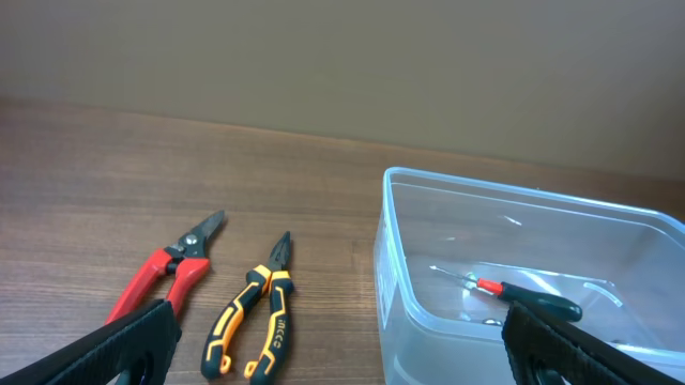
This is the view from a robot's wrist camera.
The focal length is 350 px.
Where does the screwdriver near x=507, y=292 sit, left or right, with respect to the gripper? right
Along the approach axis, how far is the screwdriver near x=507, y=292 ahead of the jaws (inches)? 7.8
